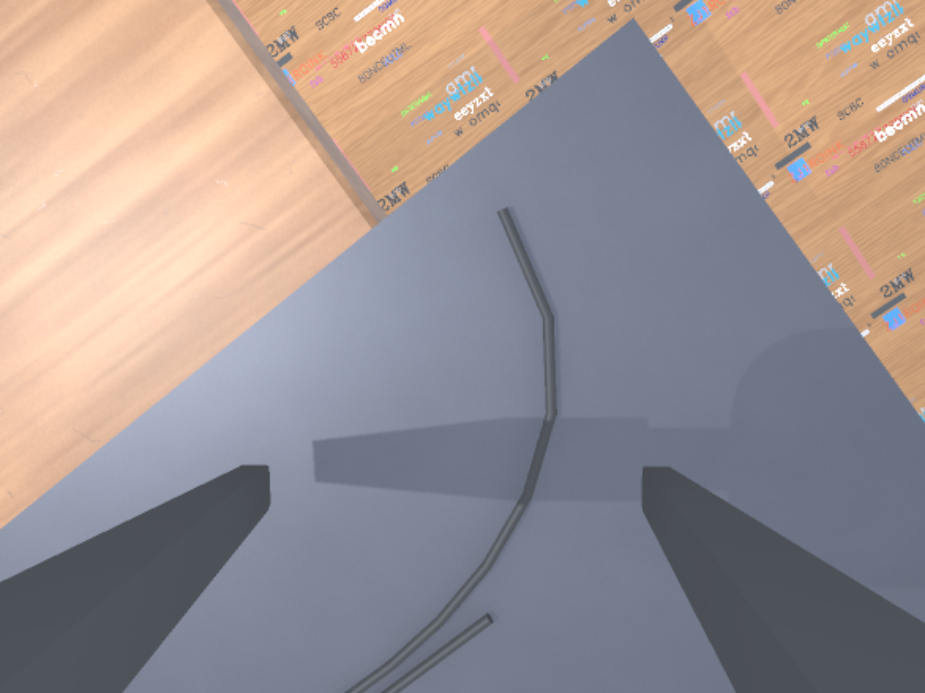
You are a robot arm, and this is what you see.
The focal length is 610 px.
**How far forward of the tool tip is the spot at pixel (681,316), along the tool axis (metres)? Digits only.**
0.016

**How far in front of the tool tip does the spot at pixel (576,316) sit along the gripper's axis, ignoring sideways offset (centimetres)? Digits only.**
1.6

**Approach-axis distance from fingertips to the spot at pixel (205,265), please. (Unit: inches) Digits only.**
0.6

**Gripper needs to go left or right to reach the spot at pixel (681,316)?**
right

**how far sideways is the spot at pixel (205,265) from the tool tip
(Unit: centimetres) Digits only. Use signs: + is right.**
-6.6

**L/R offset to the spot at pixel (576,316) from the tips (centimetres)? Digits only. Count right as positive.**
3.1

